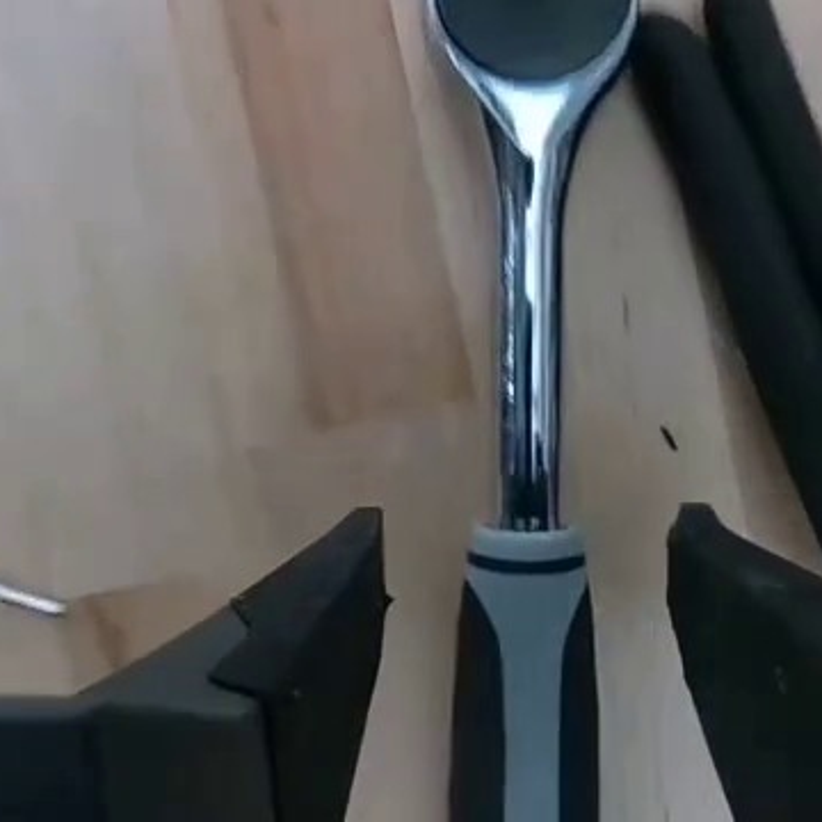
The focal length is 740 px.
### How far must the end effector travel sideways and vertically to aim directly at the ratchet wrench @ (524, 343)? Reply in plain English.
Approximately 0.0 cm to the left and 2.6 cm up.

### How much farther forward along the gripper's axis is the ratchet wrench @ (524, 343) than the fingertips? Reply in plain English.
Approx. 2.0 cm.

